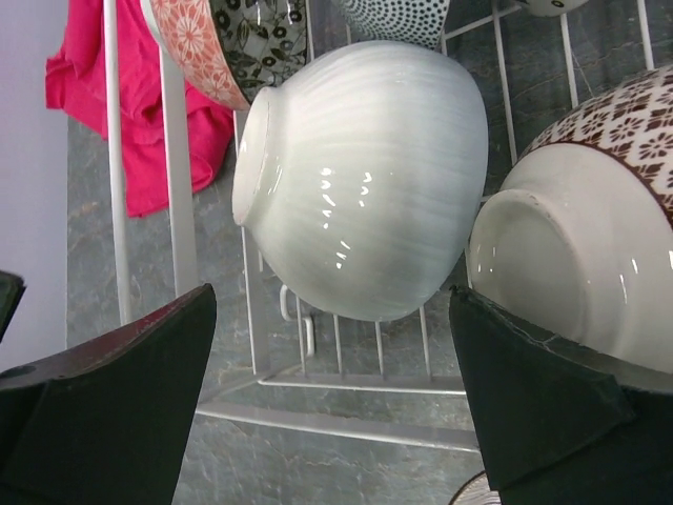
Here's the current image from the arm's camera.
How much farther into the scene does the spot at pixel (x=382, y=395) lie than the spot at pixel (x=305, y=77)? 0.12m.
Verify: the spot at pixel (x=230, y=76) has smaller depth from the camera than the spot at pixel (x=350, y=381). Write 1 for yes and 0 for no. 1
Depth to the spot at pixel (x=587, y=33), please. 0.21m.
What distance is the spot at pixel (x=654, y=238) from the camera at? 0.09m.
